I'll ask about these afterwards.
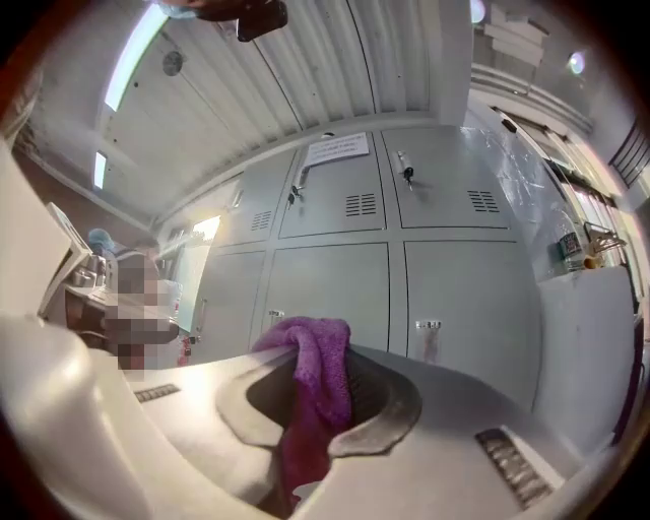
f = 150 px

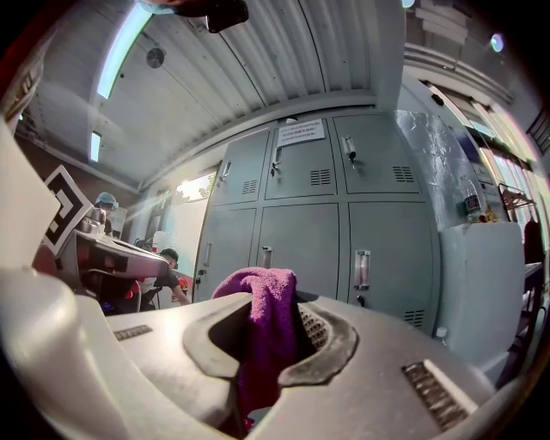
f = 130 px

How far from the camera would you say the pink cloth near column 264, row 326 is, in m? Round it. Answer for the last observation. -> 0.07 metres
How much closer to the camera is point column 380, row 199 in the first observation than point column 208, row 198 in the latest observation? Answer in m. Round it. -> 1.44 metres
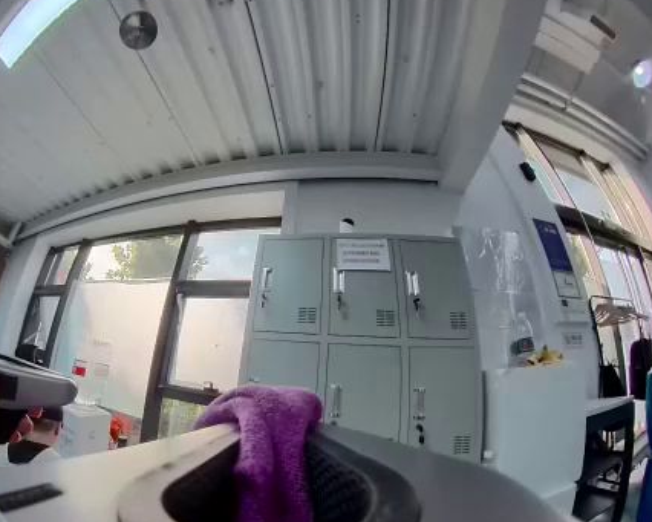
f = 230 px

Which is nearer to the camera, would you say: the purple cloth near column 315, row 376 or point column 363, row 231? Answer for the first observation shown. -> the purple cloth near column 315, row 376
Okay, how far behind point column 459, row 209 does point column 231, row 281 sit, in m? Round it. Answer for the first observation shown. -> 0.14 metres
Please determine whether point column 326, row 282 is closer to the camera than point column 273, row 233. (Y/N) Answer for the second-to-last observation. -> Y
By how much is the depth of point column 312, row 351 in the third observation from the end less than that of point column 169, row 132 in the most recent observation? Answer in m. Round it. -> 1.43 metres
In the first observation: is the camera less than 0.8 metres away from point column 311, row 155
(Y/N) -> Y
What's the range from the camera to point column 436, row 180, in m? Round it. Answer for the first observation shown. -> 0.30 metres
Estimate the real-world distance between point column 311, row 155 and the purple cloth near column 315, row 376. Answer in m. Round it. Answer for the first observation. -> 0.60 metres
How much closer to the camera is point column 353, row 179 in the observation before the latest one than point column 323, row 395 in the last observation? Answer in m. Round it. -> 0.32 metres
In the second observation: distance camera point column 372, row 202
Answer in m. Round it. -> 0.34 metres
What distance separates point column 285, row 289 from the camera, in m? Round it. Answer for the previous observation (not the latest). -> 0.09 metres
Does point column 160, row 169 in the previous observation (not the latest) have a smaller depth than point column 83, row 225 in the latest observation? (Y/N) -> N
